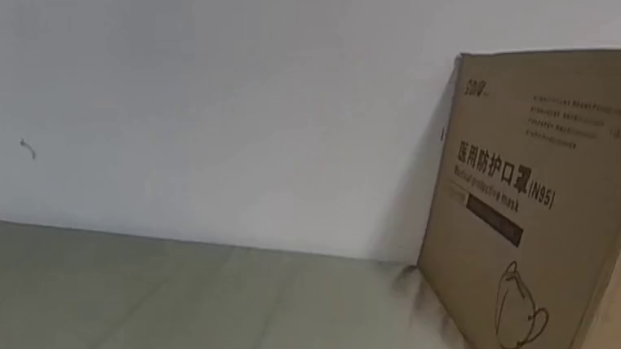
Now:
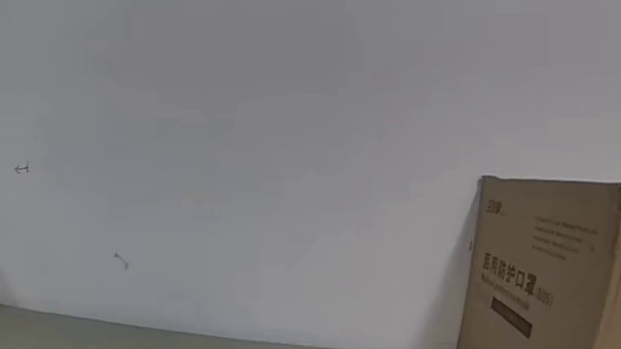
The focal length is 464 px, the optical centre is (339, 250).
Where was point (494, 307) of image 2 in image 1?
[471, 205]
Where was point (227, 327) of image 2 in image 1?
[151, 224]
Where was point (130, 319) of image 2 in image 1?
[41, 218]
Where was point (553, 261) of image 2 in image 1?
[557, 150]
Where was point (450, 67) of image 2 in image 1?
out of view
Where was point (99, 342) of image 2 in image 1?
[0, 246]
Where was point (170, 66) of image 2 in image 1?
out of view
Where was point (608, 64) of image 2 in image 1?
out of view
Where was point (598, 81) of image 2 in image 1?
out of view
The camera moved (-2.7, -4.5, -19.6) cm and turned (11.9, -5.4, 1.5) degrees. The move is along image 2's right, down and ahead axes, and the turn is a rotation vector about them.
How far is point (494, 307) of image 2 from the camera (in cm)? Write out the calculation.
In image 1: (471, 205)
Lens distortion: too large to triangulate
Depth ≈ 100.8 cm
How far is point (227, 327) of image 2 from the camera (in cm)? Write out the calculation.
In image 1: (151, 224)
Lens distortion: too large to triangulate
Depth ≈ 120.4 cm
